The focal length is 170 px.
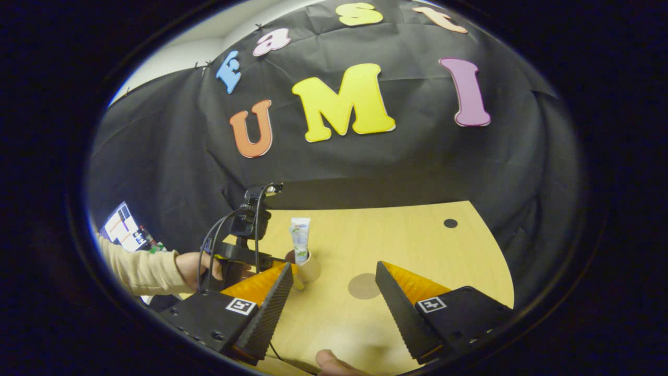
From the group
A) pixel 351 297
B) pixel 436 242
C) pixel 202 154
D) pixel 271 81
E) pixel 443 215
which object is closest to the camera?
pixel 351 297

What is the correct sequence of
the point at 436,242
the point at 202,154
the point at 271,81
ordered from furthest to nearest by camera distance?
1. the point at 202,154
2. the point at 271,81
3. the point at 436,242

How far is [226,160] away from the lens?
89.0cm

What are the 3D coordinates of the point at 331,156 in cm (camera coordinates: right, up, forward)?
(-1.4, 15.9, 64.8)

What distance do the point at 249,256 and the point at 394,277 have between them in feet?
0.696

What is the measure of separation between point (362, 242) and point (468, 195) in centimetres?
46.8

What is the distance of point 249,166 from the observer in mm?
856

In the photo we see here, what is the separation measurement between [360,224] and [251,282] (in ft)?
1.705

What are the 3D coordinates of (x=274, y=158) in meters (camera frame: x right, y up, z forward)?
(-0.298, 0.187, 0.764)

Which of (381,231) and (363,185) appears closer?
(381,231)

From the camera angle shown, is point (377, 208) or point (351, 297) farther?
point (377, 208)

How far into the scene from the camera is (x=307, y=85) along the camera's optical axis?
0.547 meters

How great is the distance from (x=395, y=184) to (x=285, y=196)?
0.519 metres

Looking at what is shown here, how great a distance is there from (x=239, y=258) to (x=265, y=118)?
739 millimetres

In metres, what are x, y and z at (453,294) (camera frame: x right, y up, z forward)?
(0.071, -0.070, 0.063)

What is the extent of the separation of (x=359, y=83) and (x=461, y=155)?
0.453 m

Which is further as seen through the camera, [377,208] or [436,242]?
[377,208]

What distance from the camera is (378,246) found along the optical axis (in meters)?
0.476

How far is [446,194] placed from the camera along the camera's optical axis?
0.539 metres

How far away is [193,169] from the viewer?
80.2cm

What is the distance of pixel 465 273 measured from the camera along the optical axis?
0.923ft

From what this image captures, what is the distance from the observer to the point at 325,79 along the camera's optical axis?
0.503m

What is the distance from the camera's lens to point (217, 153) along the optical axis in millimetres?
882
